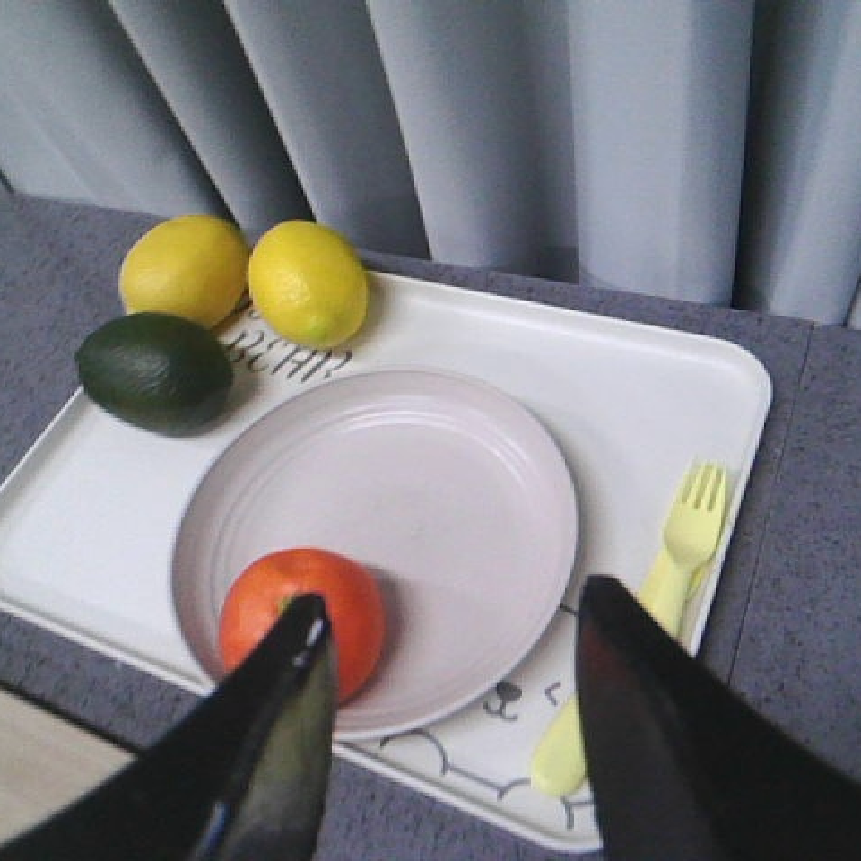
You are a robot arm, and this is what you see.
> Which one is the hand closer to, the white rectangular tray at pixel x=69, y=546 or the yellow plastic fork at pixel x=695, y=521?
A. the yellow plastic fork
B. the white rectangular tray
A
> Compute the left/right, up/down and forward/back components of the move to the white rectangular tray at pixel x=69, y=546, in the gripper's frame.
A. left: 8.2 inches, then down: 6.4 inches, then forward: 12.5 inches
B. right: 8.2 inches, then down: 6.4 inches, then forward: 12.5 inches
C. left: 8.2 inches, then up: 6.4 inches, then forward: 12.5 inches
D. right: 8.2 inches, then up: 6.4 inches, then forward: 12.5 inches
A
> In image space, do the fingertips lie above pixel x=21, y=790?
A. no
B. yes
B
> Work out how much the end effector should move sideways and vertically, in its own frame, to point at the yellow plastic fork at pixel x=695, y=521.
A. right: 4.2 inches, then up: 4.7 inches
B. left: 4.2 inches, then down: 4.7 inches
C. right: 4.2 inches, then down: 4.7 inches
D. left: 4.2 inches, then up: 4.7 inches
C
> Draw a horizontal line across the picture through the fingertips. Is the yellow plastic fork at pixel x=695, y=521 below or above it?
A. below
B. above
B
